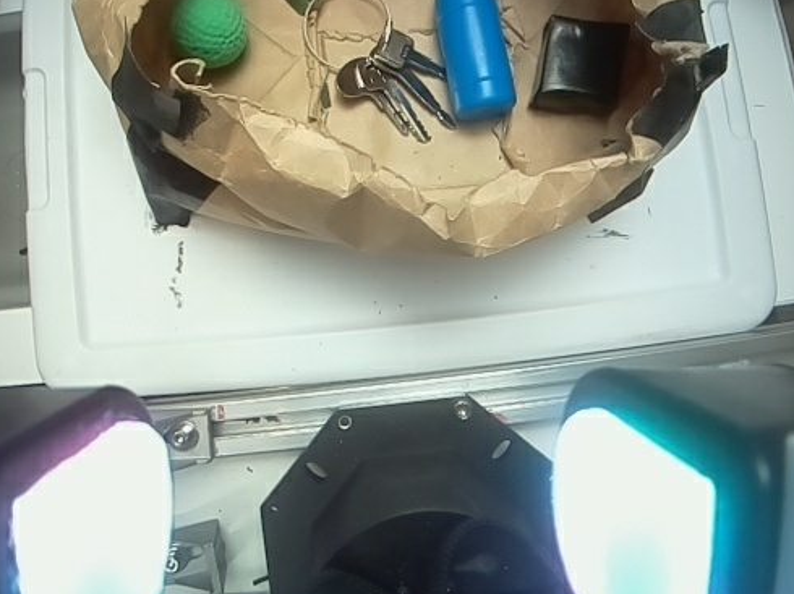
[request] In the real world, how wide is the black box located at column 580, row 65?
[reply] 4.3 centimeters.
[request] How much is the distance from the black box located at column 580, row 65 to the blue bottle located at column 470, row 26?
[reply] 6.2 centimeters.
